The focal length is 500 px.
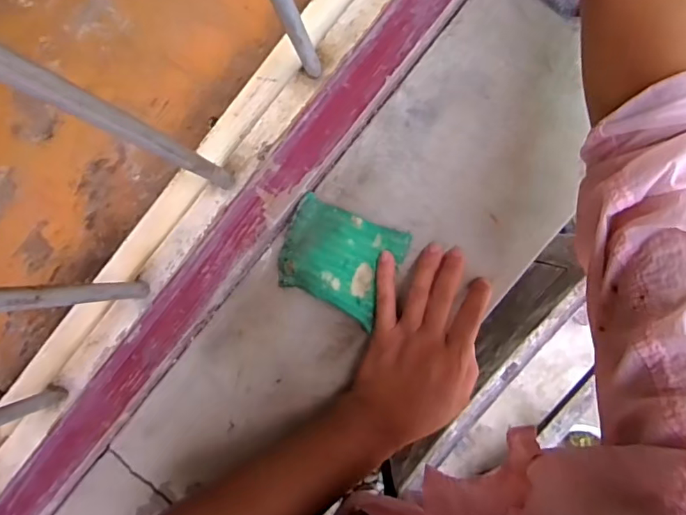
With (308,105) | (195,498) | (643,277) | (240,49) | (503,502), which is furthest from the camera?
(240,49)

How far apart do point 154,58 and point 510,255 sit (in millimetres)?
395

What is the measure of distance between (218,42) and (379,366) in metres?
0.346

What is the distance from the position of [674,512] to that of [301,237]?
0.305m

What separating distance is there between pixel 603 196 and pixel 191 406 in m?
0.370

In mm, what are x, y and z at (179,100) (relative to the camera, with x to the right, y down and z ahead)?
(-164, -157, 500)

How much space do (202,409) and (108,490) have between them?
0.380 feet

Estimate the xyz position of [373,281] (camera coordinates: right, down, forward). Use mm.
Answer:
(26, 20, 419)

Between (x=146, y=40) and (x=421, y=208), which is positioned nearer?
(x=421, y=208)

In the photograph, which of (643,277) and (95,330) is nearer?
(643,277)

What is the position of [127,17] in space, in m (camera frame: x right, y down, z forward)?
(-0.218, -0.243, 0.507)

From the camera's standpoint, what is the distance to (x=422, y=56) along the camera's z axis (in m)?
0.424

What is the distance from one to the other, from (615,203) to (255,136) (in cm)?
26.9

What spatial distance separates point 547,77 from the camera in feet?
1.359

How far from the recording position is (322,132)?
16.15 inches

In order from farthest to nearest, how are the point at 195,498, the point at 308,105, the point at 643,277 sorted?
the point at 308,105
the point at 195,498
the point at 643,277

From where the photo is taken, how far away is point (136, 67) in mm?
505

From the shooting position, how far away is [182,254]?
41.4 cm

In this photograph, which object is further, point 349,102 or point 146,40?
point 146,40

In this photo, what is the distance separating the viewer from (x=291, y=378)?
43.1 centimetres

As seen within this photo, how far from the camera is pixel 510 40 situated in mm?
417

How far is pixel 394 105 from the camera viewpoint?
16.85 inches

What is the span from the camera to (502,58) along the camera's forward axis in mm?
417
